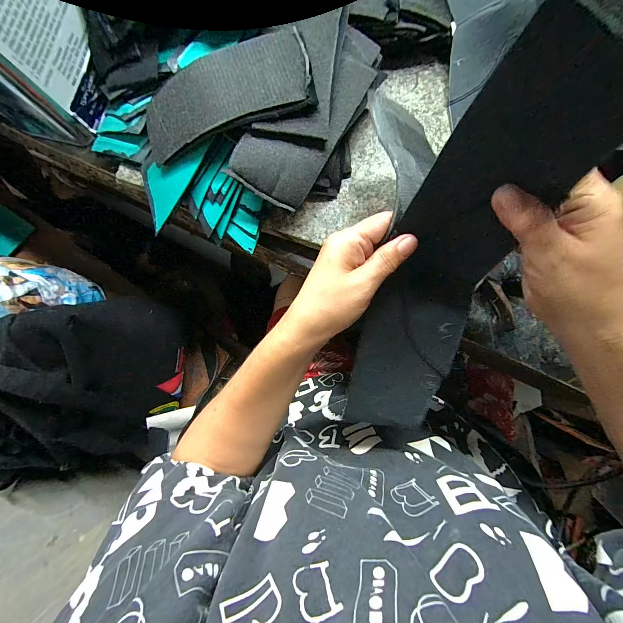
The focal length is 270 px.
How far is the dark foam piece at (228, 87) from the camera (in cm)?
27.8
